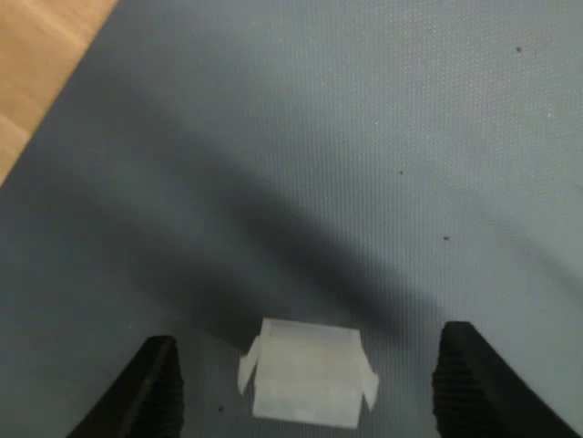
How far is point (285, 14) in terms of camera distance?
0.408 ft

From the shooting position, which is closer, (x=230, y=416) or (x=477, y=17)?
(x=477, y=17)

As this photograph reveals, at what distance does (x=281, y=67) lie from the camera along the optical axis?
0.128m

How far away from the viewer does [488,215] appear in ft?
0.436

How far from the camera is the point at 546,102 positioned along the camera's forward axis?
125 millimetres

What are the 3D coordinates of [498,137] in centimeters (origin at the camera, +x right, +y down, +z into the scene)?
(4.7, -1.8, 12.8)

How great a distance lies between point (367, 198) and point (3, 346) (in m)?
0.107

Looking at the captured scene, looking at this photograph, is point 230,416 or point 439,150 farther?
point 230,416

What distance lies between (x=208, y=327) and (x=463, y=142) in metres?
0.079

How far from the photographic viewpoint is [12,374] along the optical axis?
0.509ft

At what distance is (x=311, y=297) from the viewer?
0.142 metres

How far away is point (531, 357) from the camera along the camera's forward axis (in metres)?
0.141

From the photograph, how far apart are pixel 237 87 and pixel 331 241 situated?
4.4 centimetres

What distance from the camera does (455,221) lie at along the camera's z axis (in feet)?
0.439

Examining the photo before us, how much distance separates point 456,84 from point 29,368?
0.134 m

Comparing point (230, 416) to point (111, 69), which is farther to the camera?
point (230, 416)

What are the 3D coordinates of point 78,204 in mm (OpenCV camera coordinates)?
(-54, -3, 140)
